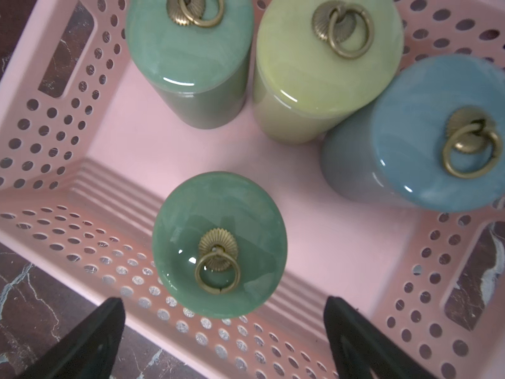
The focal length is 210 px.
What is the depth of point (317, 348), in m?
0.196
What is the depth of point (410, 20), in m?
0.142
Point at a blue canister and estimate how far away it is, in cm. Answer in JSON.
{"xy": [450, 137], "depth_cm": 10.2}
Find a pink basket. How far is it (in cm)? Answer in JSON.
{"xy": [23, 137], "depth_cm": 15.9}
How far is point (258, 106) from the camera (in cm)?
16.8
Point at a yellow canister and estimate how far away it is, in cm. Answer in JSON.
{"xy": [318, 72], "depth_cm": 11.3}
